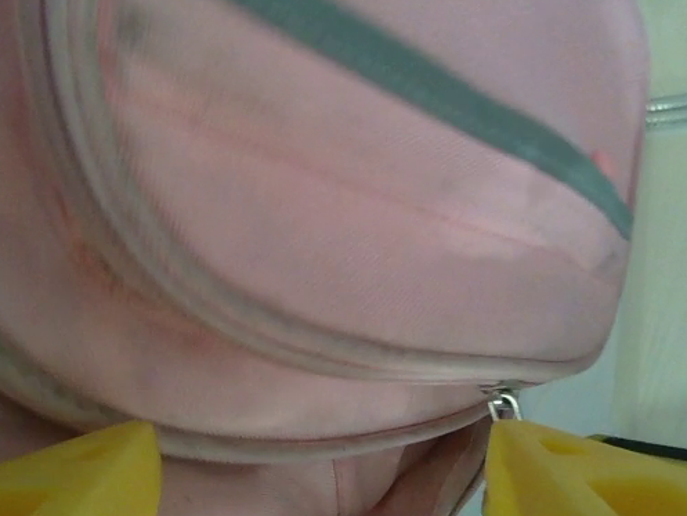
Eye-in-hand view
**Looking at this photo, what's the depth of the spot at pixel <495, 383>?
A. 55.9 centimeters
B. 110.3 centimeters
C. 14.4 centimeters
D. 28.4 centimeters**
C

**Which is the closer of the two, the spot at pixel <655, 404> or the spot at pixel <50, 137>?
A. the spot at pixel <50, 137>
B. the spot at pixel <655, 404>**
A

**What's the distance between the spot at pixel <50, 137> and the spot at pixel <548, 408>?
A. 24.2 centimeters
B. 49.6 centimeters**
B

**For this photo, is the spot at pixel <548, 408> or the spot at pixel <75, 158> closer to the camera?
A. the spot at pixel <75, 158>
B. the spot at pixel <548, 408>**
A

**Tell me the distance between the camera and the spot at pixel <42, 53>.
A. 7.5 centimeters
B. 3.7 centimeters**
A

